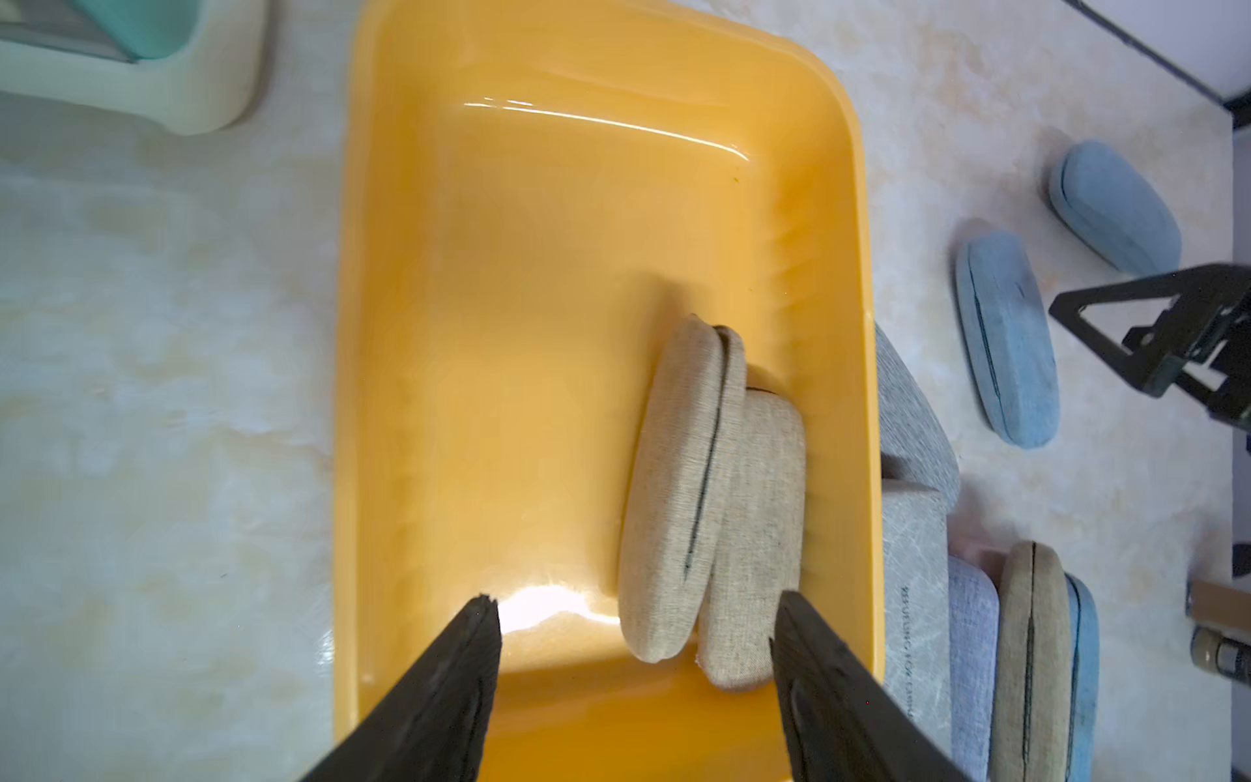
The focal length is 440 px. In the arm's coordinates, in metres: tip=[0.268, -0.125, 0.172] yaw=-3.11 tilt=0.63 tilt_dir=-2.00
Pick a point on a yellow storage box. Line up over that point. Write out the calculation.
Yellow storage box: pixel (542, 272)
Spot straight below the gripper: (541, 502)
Error right in the picture ≈ -0.001 m
Error up in the picture ≈ 0.120 m
Picture right, in the arm's axes = (cos(yaw), sin(yaw)) = (cos(-3.11), sin(-3.11)) = (-1.000, -0.032)
Picture up, in the arm's axes = (-sin(yaw), cos(yaw)) = (0.032, -1.000)
Move = error right × picture right + error up × picture up = -0.001 × (-1.000, -0.032) + 0.120 × (0.032, -1.000) = (0.005, -0.120) m
Target = tip + move = (0.268, -0.125) + (0.005, -0.120) = (0.273, -0.245) m
Distance to move = √(0.005² + (-0.120)²) = 0.120 m
Already lined up (within 0.02 m)? 0.120 ≥ 0.02, so no
